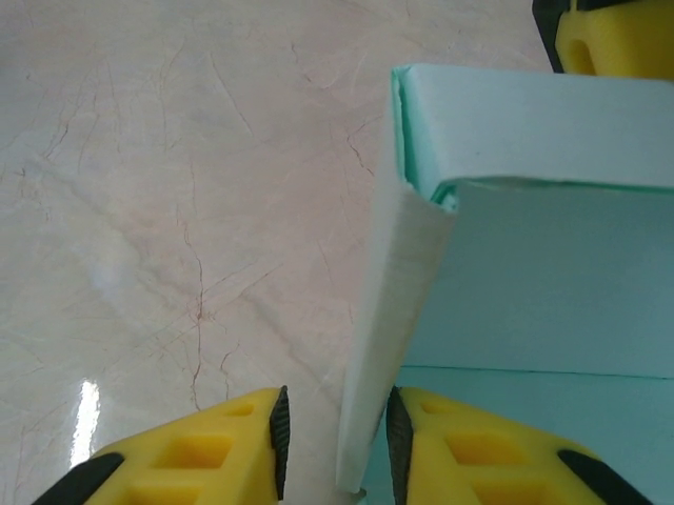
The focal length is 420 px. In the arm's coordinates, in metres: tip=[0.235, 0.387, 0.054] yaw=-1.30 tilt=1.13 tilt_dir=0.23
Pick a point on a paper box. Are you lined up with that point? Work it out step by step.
Paper box: at (395, 284)
Going straight down, the gripper lands at: (338, 409)
Gap right in the picture ~ 0.004 m
Gap up in the picture ~ 0.003 m
Picture right, in the arm's axes = (cos(yaw), sin(yaw)) = (cos(-1.30), sin(-1.30)) = (0.267, -0.964)
Picture up, in the arm's axes = (-sin(yaw), cos(yaw)) = (0.964, 0.267)
Move = gap right * picture right + gap up * picture up = 0.004 * (0.267, -0.964) + 0.003 * (0.964, 0.267) = (0.004, -0.003) m
Target = tip + move = (0.235, 0.387) + (0.004, -0.003) = (0.239, 0.384) m
Distance to move = sqrt(0.004**2 + (-0.003)**2) = 0.005 m
Lined up (within 0.02 m)? 0.005 < 0.02, so yes
